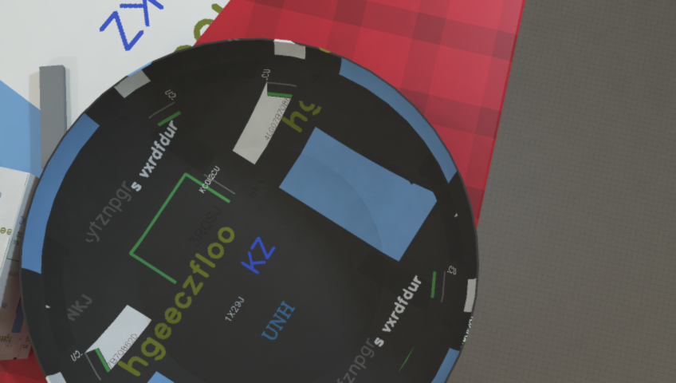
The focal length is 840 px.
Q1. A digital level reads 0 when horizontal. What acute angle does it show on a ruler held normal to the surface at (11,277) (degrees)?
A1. 0 degrees

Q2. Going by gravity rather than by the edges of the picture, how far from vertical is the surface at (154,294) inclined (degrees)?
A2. 90 degrees

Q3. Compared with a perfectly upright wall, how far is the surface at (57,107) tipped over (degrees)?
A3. 90 degrees

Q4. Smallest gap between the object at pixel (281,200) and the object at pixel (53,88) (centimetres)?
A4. 3.6 cm

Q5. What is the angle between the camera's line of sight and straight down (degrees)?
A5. 10 degrees

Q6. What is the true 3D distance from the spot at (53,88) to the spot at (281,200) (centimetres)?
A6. 16.3 cm

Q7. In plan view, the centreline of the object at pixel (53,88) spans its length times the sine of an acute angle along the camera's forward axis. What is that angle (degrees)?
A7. 85 degrees

